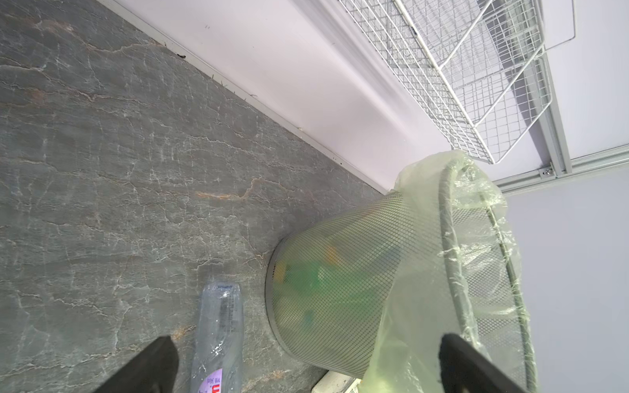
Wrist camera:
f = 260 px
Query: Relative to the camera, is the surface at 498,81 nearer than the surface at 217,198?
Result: No
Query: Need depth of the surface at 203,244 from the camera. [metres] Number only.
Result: 0.354
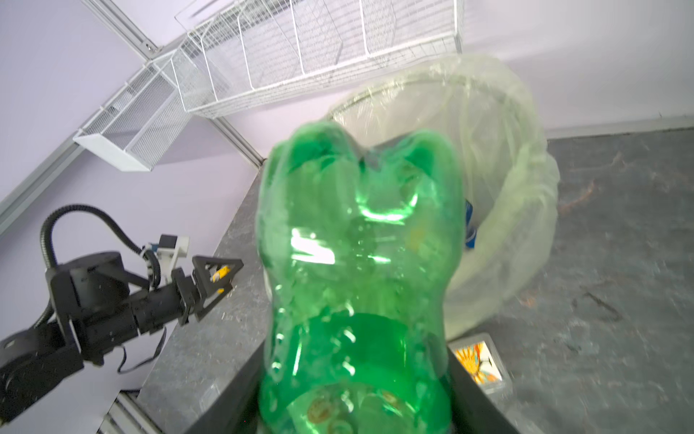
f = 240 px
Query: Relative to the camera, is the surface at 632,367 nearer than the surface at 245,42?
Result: Yes
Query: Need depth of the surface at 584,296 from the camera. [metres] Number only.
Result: 0.344
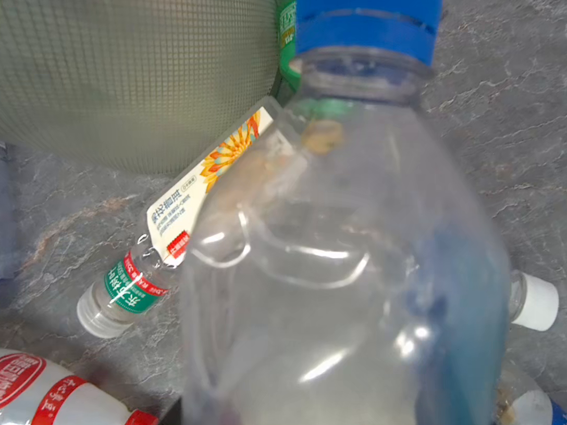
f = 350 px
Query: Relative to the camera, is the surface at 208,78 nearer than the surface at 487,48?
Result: Yes
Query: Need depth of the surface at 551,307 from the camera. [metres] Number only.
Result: 0.201
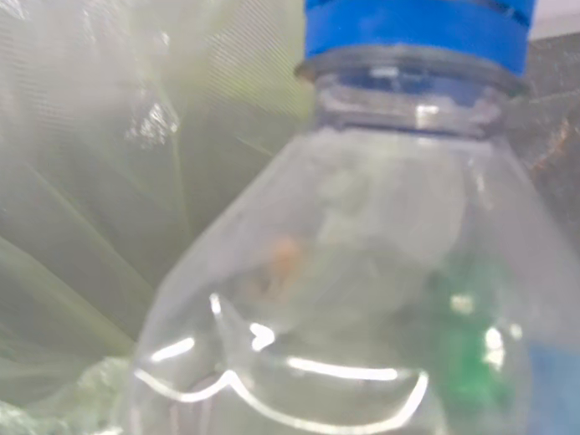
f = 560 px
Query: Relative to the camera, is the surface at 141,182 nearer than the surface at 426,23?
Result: No
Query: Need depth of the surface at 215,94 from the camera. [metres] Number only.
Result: 0.365
